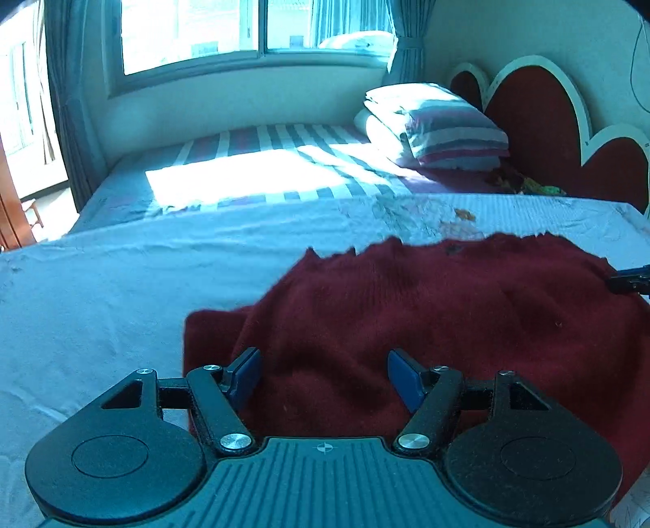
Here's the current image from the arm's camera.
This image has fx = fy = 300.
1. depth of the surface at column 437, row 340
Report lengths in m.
Close to 0.171 m.
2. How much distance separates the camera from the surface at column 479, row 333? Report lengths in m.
0.170 m from the camera.
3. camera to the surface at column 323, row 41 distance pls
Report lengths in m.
It's about 1.417 m away.
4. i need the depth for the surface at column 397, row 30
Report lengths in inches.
Maybe 49.2 in.
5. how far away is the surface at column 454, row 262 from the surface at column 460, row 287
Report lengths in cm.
I get 4.5 cm.
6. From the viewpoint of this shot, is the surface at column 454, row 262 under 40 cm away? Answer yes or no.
Yes.
